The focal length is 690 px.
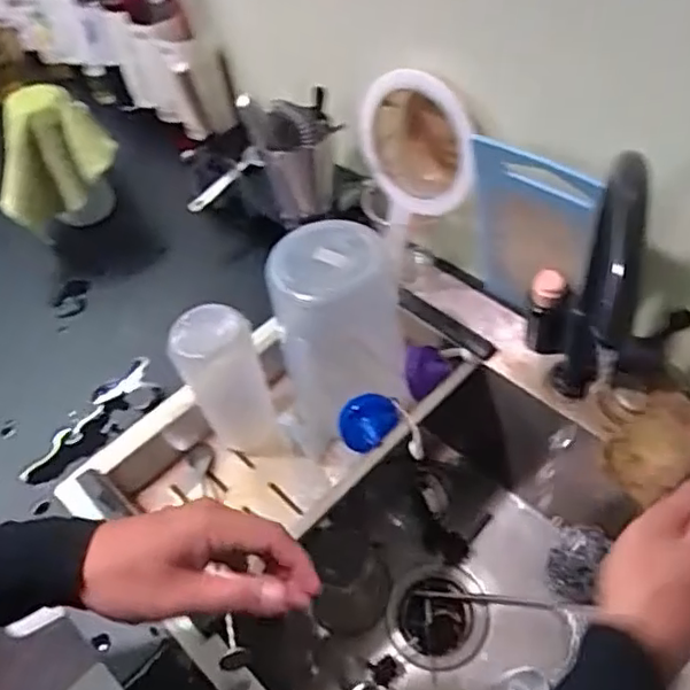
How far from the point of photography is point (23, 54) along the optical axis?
1.14 metres

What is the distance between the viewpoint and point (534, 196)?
1.899 feet

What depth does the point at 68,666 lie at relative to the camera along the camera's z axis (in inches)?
23.23

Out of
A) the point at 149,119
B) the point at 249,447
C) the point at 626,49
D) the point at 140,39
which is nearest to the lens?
the point at 626,49

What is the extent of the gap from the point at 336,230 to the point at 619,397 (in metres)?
0.31

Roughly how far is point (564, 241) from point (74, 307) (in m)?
0.56

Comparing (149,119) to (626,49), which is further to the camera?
(149,119)

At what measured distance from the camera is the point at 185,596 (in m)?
0.43

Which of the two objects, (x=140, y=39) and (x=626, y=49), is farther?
(x=140, y=39)

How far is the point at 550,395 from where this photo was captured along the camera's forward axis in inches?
26.82

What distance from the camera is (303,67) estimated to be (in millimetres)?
754

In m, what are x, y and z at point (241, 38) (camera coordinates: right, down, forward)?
(-0.121, -0.361, 0.797)

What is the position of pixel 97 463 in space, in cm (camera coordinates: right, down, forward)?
(-23.8, 11.3, 68.8)

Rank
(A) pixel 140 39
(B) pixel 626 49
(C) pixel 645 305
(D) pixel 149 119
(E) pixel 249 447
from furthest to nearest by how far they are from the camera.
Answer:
(D) pixel 149 119
(A) pixel 140 39
(E) pixel 249 447
(C) pixel 645 305
(B) pixel 626 49

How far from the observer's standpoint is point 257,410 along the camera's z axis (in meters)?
0.70

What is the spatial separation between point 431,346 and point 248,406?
20.4 cm

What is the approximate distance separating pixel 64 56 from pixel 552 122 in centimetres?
82.8

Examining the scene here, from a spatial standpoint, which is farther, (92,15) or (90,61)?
(90,61)

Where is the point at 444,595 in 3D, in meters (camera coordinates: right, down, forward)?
(0.112, 0.278, 0.780)

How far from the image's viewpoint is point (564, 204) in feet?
1.85

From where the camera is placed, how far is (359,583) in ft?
2.64

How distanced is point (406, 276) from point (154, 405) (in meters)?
0.31

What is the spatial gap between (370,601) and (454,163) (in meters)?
0.49
